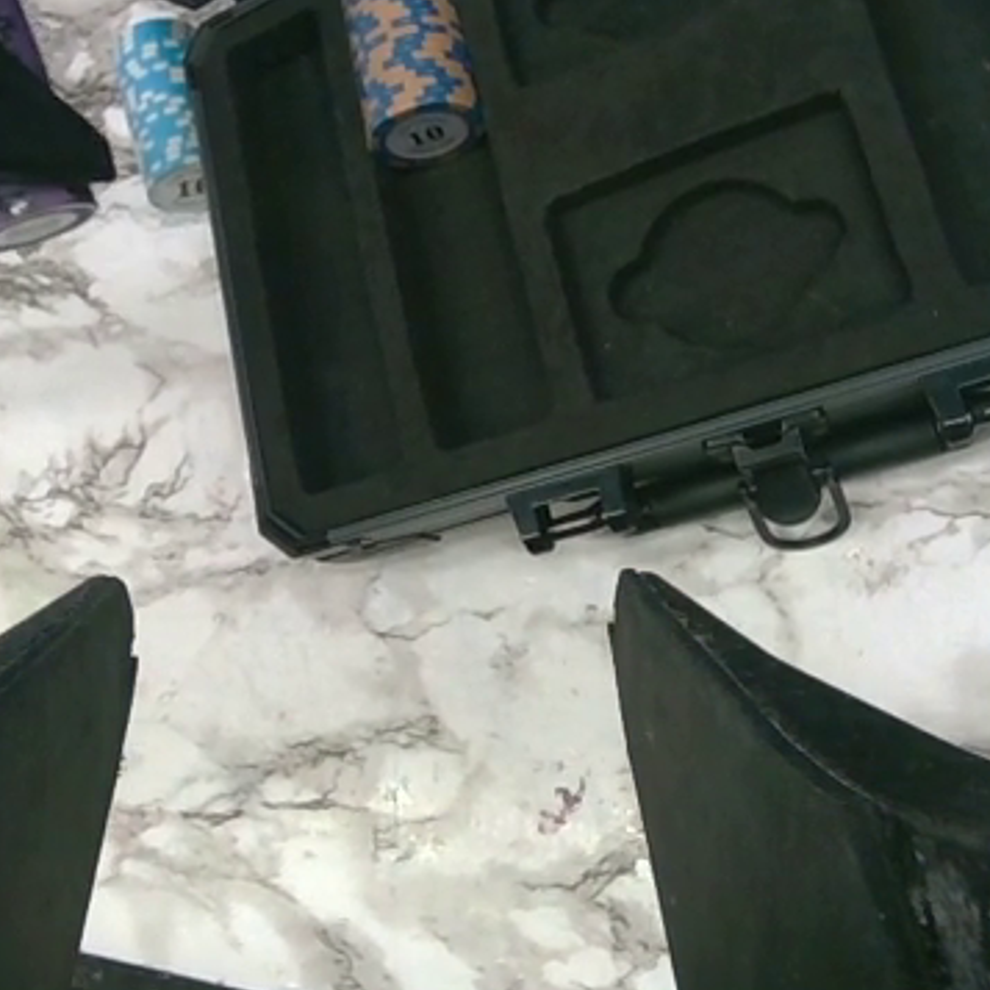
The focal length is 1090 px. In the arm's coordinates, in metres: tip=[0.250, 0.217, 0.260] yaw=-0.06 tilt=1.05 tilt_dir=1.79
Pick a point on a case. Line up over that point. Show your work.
Case: pixel (888, 92)
Spot straight below the gripper: (717, 594)
Gap right in the image: about 0.066 m
Gap up in the image: about 0.136 m
Image right, in the arm's axes = (cos(yaw), sin(yaw)) = (cos(-0.06), sin(-0.06)) = (0.998, -0.060)
Image up, in the arm's axes = (-sin(yaw), cos(yaw)) = (0.060, 0.998)
Move = gap right * image right + gap up * image up = 0.066 * (0.998, -0.060) + 0.136 * (0.060, 0.998) = (0.074, 0.132) m
Target = tip + move = (0.250, 0.217) + (0.074, 0.132) = (0.324, 0.349) m
Distance to move = sqrt(0.074^2 + 0.132^2) = 0.151 m
Lined up before the move (within 0.02 m)? 0.151 >= 0.02, so no
